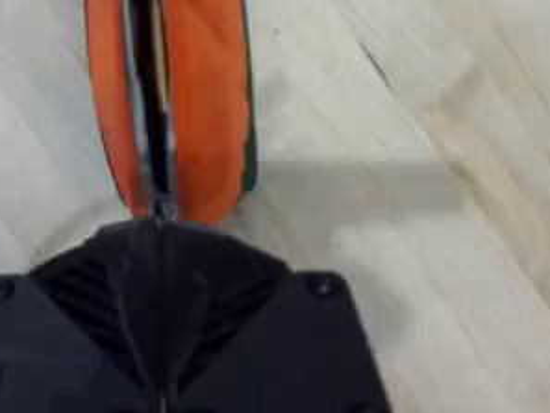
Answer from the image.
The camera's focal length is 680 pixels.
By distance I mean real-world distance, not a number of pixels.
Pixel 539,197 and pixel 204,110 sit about 0.208 m from each other.
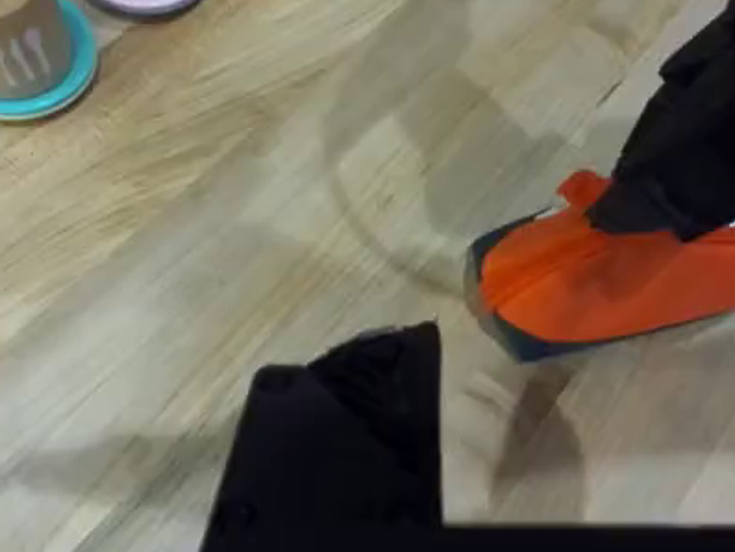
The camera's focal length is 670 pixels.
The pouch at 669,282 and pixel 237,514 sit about 0.260 m from each other.
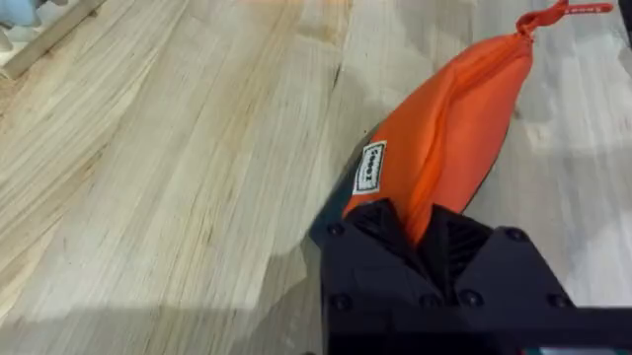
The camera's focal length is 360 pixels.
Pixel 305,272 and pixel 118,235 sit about 0.117 m from each other.
